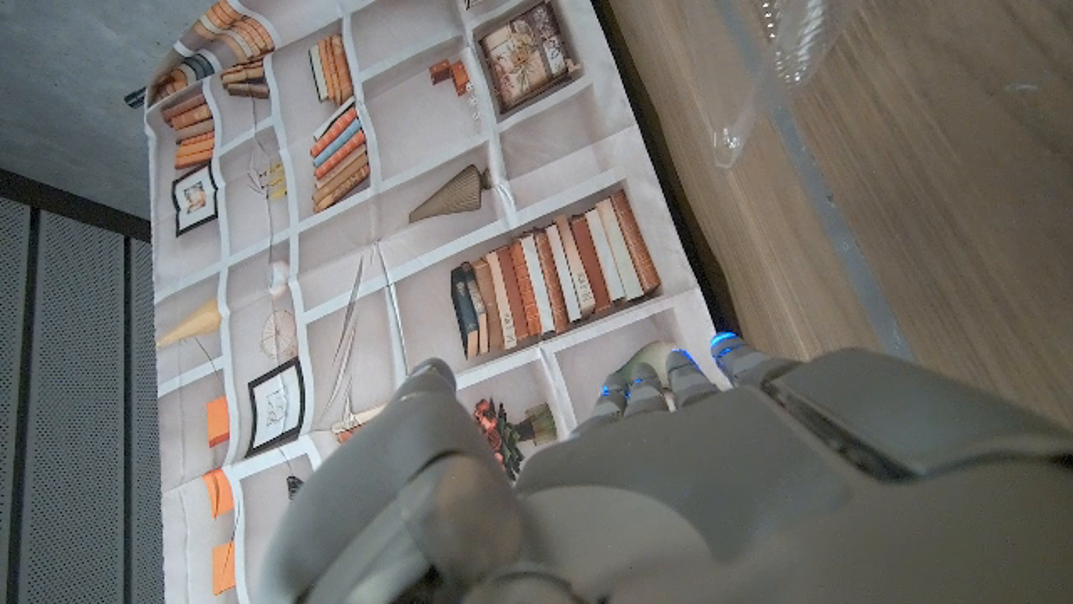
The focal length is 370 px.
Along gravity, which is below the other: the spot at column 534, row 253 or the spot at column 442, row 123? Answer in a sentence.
The one that's lower is the spot at column 534, row 253.

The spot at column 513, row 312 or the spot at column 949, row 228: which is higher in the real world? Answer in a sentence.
Of the spot at column 513, row 312 and the spot at column 949, row 228, the spot at column 513, row 312 is higher.

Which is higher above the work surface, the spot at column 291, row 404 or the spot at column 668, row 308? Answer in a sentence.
The one that's higher is the spot at column 291, row 404.

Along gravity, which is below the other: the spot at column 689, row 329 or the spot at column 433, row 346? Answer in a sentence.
The one that's lower is the spot at column 689, row 329.

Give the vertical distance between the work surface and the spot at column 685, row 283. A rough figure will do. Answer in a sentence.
Relative to the work surface, the height of the spot at column 685, row 283 is 0.04 m.

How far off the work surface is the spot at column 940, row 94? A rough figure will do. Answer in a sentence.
Measured up from the work surface, the spot at column 940, row 94 is at 0.00 m.

